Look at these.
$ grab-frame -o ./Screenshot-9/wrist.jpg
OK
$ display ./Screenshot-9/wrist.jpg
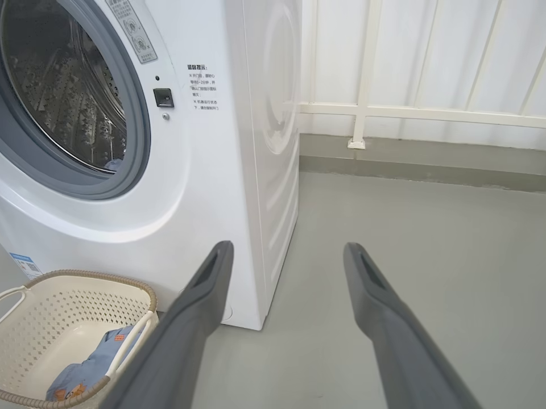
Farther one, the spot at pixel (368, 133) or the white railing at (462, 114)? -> The spot at pixel (368, 133), by depth.
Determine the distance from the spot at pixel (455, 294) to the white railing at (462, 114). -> Around 0.680 m.
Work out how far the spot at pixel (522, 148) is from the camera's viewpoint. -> Around 1.058 m.
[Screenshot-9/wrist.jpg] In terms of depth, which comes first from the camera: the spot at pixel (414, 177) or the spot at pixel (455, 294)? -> The spot at pixel (455, 294) is closer to the camera.
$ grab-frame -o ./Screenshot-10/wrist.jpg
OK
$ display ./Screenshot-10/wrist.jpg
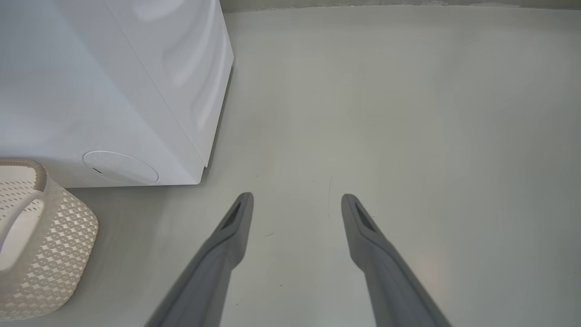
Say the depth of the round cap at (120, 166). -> Estimated at 0.336 m.
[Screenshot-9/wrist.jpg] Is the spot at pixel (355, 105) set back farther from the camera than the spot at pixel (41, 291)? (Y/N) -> Y
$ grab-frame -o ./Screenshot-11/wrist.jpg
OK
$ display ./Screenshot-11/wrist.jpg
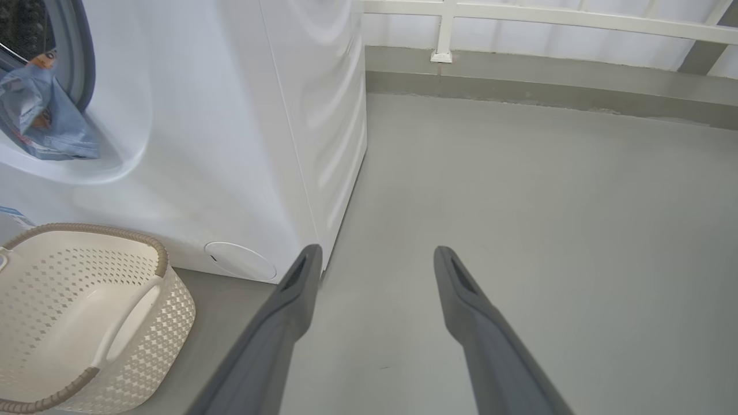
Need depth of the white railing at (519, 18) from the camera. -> Depth: 0.768 m.
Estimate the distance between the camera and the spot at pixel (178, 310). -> 0.378 m.
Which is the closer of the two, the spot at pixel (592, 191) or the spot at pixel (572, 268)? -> The spot at pixel (572, 268) is closest.
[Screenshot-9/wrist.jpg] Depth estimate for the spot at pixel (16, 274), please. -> Looks like 0.739 m.
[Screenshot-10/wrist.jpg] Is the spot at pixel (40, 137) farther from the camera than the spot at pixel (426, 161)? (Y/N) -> N
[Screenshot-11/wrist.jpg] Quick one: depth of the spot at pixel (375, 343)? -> 0.394 m, roughly.
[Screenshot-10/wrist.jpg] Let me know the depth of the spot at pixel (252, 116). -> 0.492 m.
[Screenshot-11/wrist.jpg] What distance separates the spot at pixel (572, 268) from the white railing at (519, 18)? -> Just about 0.710 m.
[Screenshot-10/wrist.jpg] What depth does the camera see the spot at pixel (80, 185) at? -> Roughly 0.391 m.
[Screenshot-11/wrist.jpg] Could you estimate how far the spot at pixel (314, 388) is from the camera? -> Approximately 0.362 m.
